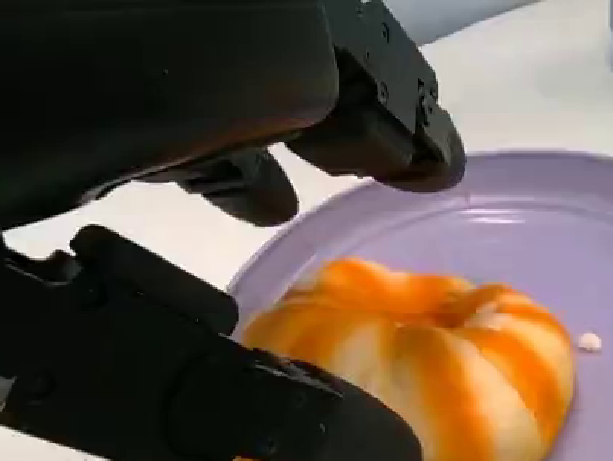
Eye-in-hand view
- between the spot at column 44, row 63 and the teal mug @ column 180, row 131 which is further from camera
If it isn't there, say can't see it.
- can't see it
- bread visible? Reply YES or NO.
- YES.
